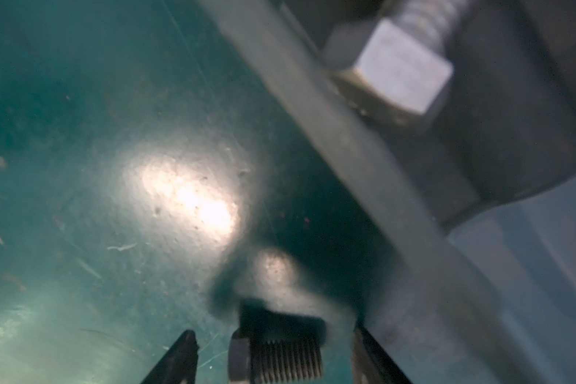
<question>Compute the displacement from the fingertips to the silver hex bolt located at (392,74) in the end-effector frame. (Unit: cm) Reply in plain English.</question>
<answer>Approximately 2.1 centimeters to the right, 8.8 centimeters up and 1.6 centimeters back.</answer>
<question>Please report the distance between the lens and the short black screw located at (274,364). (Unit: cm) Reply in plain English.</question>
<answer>The camera is 9.0 centimeters from the short black screw located at (274,364).</answer>
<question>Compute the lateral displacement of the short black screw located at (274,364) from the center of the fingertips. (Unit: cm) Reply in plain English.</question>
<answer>Should be 0.2 centimeters to the right.</answer>
